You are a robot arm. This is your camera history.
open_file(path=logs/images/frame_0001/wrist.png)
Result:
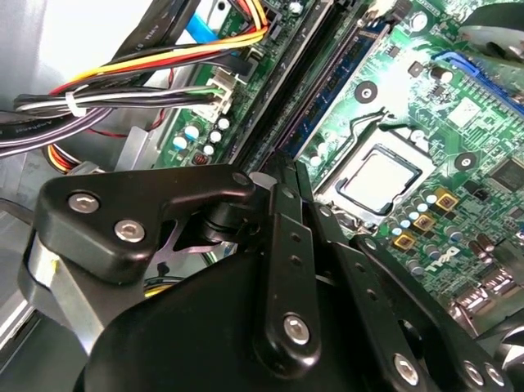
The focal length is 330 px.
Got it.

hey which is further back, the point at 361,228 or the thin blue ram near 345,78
The point at 361,228, I'd say.

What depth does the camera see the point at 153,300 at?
It's about 6.6 centimeters away.

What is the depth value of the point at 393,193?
Roughly 19.5 centimeters.

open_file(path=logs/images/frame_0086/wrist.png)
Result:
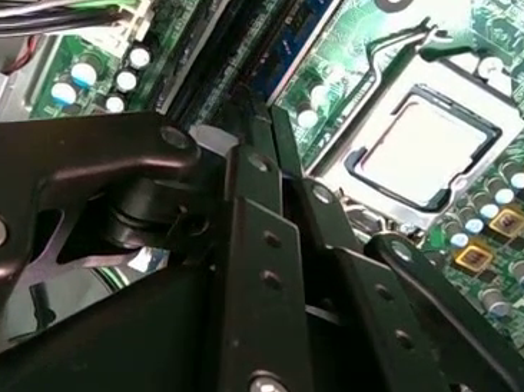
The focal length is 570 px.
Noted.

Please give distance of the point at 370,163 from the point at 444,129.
Around 2.6 centimeters.

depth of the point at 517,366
Close to 10.6 centimeters.

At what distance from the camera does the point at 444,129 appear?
Approximately 18.6 centimeters.

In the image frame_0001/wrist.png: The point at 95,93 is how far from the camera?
Close to 12.1 centimeters.

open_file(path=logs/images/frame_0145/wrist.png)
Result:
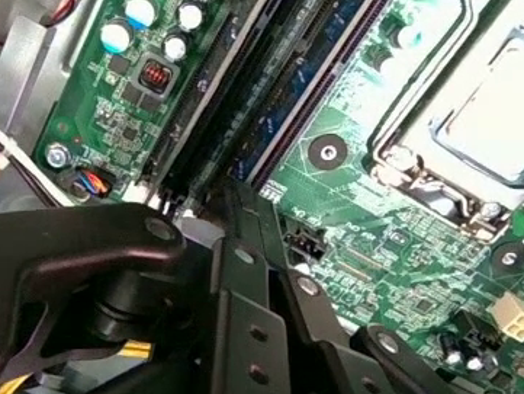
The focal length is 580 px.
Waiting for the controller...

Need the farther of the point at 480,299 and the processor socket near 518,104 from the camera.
The point at 480,299, I'd say.

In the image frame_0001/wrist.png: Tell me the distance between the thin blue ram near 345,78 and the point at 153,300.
Around 14.2 centimeters, point to point.

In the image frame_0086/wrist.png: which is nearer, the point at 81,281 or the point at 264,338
The closer one is the point at 264,338.

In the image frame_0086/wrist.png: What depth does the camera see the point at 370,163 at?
About 19.2 centimeters from the camera.

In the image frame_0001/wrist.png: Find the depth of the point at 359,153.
18.4 centimeters or so.

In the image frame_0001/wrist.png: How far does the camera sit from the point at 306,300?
That's 7.4 centimeters.

